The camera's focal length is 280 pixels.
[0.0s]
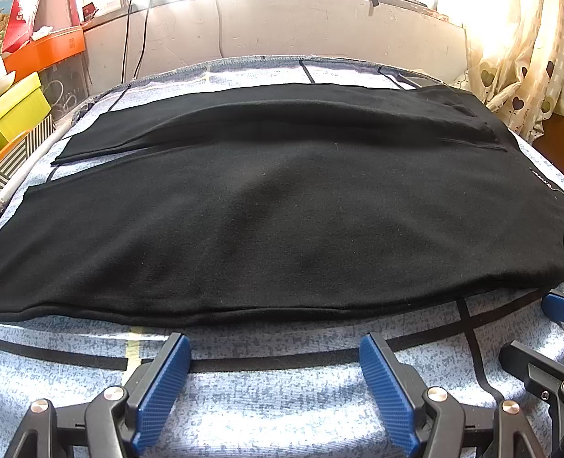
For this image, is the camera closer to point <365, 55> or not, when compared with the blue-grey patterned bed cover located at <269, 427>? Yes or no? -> no
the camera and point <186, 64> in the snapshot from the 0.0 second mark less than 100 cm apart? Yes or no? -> yes
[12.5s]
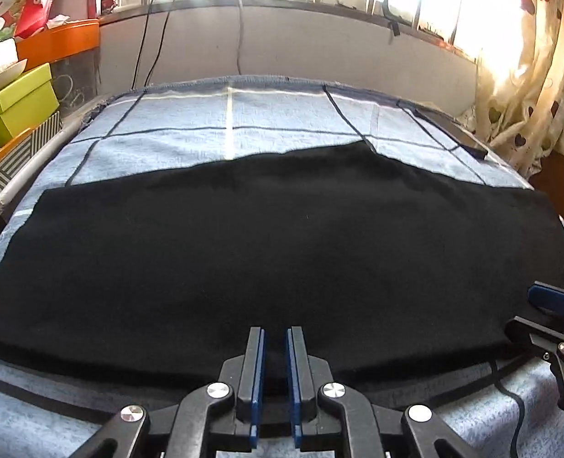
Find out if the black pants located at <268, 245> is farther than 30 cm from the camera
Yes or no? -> no
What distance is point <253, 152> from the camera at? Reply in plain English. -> Roughly 27.4 cm from the viewpoint.
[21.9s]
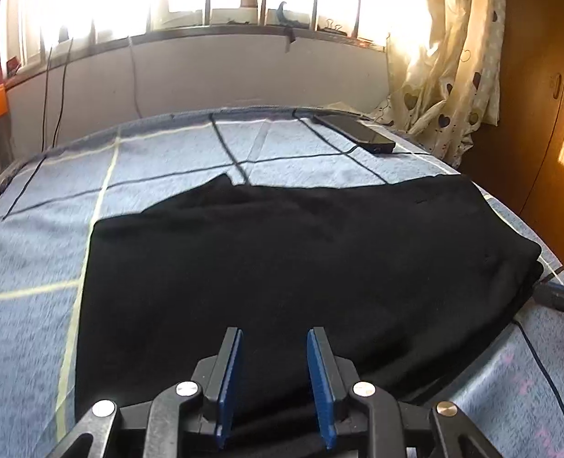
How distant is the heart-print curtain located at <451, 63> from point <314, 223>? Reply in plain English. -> Looks like 78.9 cm.
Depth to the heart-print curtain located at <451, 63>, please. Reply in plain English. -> It's about 61.7 cm away.
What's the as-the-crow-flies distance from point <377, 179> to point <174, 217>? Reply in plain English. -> That's roughly 24.5 cm.
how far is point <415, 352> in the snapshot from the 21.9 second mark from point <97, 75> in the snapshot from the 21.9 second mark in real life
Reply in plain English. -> It's about 76.0 cm.
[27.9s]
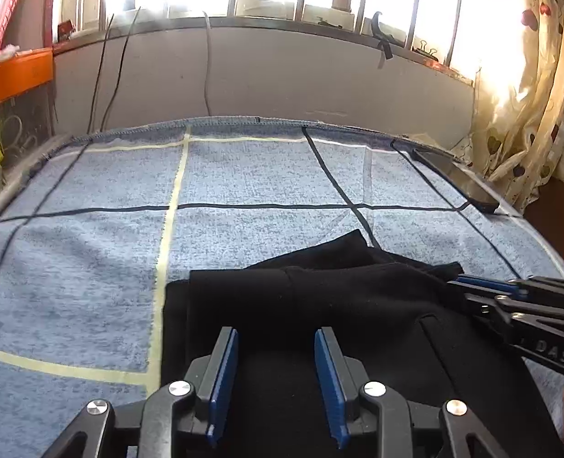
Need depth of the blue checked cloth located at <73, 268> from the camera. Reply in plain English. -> It's about 16.2 cm away.
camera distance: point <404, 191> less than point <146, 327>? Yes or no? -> no
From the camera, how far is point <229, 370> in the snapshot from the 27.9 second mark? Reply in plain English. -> 8.9 cm.
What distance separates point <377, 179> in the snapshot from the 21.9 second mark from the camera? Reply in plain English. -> About 33.7 cm from the camera.
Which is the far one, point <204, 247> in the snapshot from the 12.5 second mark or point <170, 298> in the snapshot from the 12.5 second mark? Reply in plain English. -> It would be point <204, 247> in the snapshot from the 12.5 second mark.
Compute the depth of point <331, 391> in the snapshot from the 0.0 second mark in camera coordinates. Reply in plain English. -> It's about 9.7 cm away.
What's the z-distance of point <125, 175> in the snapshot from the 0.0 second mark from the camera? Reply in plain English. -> I'd estimate 20.5 cm.
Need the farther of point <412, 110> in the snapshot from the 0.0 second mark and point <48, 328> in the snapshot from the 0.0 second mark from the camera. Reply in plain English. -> point <412, 110> in the snapshot from the 0.0 second mark
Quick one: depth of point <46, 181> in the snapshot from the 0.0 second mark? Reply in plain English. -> Its depth is about 21.4 cm.
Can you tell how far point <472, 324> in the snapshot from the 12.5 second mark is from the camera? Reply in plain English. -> 13.6 cm, roughly.
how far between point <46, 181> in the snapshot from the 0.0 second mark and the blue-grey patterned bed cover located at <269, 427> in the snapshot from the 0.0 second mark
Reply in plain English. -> approx 30.2 cm
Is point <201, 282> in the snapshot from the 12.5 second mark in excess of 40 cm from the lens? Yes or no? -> no
